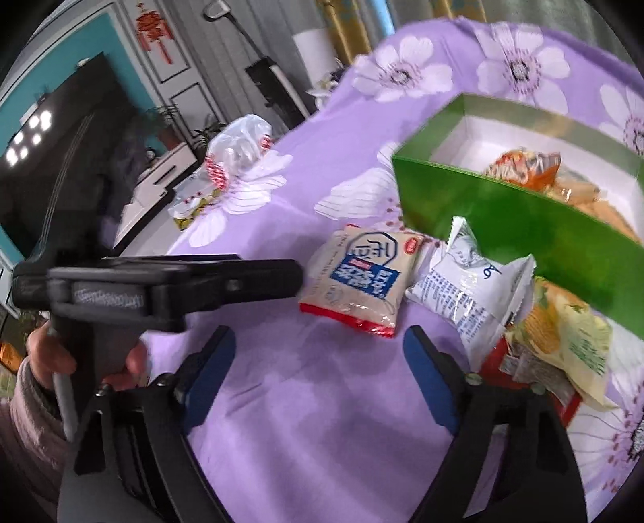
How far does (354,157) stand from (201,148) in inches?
80.93

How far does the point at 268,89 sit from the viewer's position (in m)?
1.020

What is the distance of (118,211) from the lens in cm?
10.9

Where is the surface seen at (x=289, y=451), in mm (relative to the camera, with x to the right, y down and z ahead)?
(-20, 112, 115)

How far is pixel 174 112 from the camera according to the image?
154.9 cm

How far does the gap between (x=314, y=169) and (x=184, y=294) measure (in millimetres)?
280

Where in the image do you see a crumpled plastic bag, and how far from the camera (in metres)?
(229,161), 0.649 metres

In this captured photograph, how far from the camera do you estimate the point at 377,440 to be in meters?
0.107

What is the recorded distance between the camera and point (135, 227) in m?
1.551

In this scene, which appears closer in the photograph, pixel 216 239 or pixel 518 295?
pixel 518 295

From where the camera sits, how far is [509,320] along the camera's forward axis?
0.106m

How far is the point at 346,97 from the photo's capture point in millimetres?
434

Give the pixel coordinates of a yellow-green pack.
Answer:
[563,338]

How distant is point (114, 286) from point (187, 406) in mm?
48

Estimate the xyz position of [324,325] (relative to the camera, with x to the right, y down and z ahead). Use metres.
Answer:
(0.001, 0.043, 0.167)

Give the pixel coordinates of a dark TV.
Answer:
[60,153]

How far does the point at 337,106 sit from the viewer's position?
43.8cm

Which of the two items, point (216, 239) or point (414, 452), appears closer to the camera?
point (414, 452)

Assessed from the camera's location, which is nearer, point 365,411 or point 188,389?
point 188,389

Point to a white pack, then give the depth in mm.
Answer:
(470,290), 108 mm

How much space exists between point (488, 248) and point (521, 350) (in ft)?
0.264
